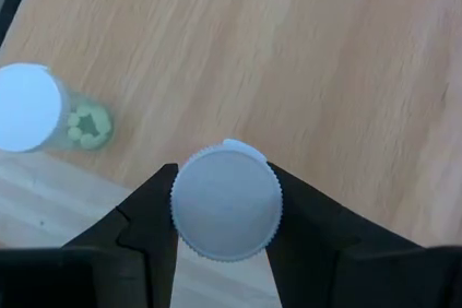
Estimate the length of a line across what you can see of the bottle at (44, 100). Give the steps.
Real span ≈ 2.4 cm
Edge pixels: (44, 66), (44, 149)
Span in the image = 149 - 66 = 83 px
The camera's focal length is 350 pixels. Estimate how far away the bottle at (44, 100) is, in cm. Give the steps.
Depth = focal length · real span / span in the image = 350 · 2.4 / 83 = 10.1 cm
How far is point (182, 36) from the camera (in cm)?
16.1
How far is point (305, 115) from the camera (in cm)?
15.3
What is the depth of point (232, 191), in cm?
8.0
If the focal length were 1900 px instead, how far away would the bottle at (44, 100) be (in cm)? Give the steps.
Depth = focal length · real span / span in the image = 1900 · 2.4 / 83 = 54.9 cm
